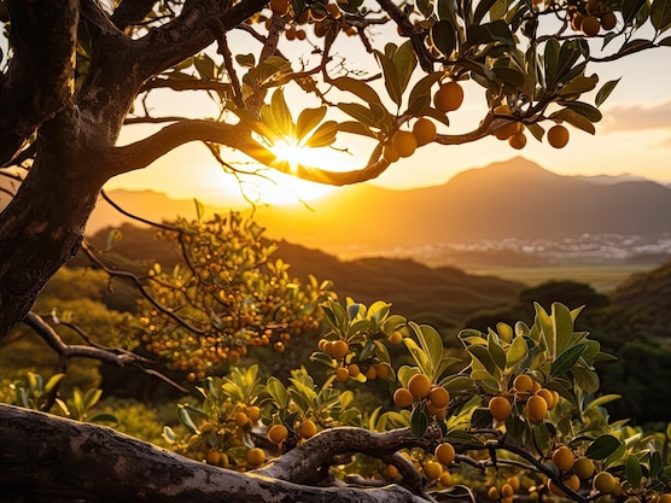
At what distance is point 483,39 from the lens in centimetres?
122

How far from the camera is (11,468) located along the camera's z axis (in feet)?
5.11

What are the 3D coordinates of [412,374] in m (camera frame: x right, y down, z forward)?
(0.27, 0.43, 1.89)

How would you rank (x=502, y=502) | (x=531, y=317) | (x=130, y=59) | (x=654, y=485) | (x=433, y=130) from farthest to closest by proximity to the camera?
1. (x=531, y=317)
2. (x=502, y=502)
3. (x=654, y=485)
4. (x=130, y=59)
5. (x=433, y=130)

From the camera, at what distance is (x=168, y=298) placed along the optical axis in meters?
5.15

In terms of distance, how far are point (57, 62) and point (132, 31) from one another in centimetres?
220

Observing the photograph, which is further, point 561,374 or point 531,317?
point 531,317

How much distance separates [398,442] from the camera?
81.8 inches

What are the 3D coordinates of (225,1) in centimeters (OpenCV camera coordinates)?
(-38, -87, 191)

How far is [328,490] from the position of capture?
1742 mm

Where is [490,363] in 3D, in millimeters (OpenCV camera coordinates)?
(489, 354, 1718)

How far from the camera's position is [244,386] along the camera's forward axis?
273 cm

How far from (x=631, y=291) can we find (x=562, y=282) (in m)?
16.7

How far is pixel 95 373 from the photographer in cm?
1065

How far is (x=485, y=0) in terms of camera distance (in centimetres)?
118

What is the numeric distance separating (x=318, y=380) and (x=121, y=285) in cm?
826

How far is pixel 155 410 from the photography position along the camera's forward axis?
10963 mm

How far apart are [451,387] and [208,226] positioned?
116 inches

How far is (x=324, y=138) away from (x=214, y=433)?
5.74 feet

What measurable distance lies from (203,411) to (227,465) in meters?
0.29

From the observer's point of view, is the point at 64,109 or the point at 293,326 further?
the point at 293,326

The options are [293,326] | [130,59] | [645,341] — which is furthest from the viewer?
[645,341]

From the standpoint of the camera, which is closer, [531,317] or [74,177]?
[74,177]
